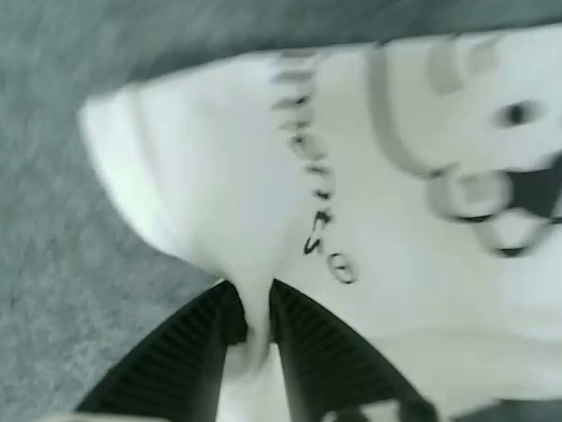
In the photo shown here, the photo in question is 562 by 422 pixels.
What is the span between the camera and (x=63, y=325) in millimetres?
188

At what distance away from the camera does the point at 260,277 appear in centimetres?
14.4

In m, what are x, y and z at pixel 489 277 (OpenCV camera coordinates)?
(0.069, 0.022, 0.144)

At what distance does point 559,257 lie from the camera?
0.141 meters

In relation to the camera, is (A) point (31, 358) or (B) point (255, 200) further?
(A) point (31, 358)

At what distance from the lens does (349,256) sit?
14.6 centimetres

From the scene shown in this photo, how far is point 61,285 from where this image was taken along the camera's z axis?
0.598 feet

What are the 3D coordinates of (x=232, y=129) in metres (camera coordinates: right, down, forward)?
(-0.016, -0.027, 0.139)

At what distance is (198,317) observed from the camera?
0.367ft

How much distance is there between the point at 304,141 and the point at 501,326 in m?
0.091

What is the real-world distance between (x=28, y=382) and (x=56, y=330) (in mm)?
35

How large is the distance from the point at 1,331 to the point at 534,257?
0.217 metres

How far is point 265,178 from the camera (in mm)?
141

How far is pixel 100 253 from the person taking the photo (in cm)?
17.7

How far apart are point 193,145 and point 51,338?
0.120m

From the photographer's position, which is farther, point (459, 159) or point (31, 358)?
point (31, 358)

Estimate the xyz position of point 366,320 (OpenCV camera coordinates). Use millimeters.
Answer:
(30, 39, 151)

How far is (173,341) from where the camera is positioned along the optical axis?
101 millimetres

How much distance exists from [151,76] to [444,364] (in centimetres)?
14.6

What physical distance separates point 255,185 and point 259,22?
0.192ft
